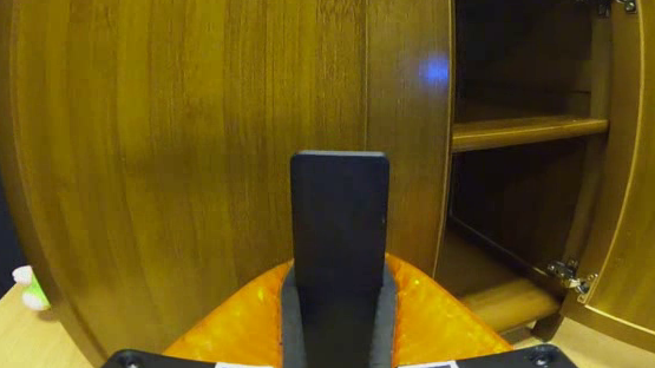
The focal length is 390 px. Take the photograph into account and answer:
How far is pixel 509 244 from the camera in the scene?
55.8 centimetres

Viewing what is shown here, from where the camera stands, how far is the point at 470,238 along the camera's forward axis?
2.172ft

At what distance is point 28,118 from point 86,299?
0.554ft

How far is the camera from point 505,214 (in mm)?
560

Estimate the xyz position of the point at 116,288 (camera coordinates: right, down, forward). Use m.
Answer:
(-0.153, 0.098, 0.243)

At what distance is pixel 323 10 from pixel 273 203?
11.2 centimetres

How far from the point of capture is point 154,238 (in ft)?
0.706

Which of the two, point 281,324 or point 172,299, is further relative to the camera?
point 172,299

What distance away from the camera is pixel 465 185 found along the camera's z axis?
66.8 centimetres

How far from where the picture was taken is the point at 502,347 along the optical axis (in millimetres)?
88

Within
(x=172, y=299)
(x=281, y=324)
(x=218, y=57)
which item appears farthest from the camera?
(x=172, y=299)

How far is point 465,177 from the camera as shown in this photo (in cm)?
66.6

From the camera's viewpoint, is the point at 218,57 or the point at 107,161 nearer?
the point at 218,57

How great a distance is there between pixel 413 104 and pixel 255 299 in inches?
4.22

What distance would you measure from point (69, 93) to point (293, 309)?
0.633ft

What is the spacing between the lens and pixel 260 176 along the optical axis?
190 mm

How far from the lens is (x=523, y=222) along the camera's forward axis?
1.683 ft

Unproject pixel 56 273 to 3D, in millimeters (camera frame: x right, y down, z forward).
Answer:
(-219, 101, 248)

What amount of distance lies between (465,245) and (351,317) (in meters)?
0.604

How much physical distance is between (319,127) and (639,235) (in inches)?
14.59

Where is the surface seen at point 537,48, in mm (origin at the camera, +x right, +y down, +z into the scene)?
(280, -185, 410)

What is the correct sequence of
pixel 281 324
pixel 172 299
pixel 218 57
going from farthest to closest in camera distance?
1. pixel 172 299
2. pixel 218 57
3. pixel 281 324

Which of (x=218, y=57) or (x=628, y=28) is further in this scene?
(x=628, y=28)
